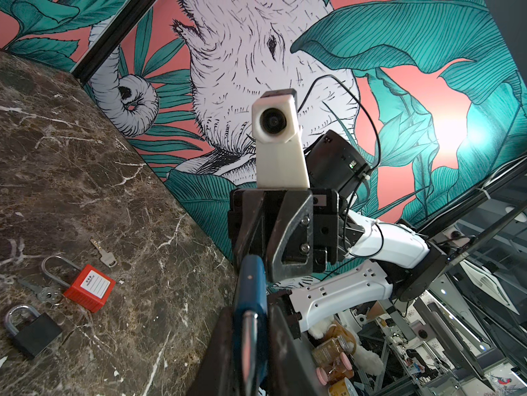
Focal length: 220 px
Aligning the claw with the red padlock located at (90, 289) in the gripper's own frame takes 8 in to the left and 6 in down.
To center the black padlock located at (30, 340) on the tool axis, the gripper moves 9 in to the left and 5 in down.
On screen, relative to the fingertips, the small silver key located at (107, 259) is higher.
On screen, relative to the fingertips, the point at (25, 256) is higher.
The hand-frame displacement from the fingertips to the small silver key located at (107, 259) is 9 in to the left, 6 in down and 8 in forward.
